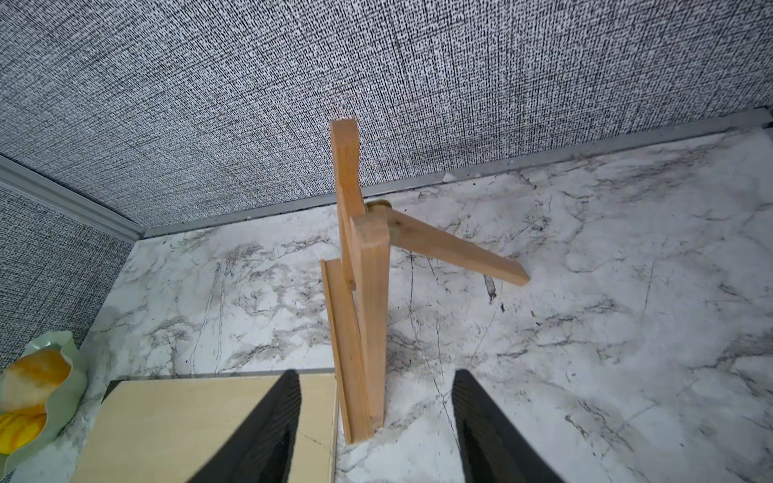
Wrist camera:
**Question:** How far left/right must the TCP travel to sit in line with the easel, in meters? Just the number. Count right as positive.
**Answer:** -0.002

**Question:** The easel relative to the end effector axis, up/down, as seen from the wrist camera, in meters? Just the number. Use signs: + is up.
**Answer:** 0.041

**Question:** How far should I advance the hand so its fingertips are level with the easel, in meters? Just the number.
**Answer:** 0.038

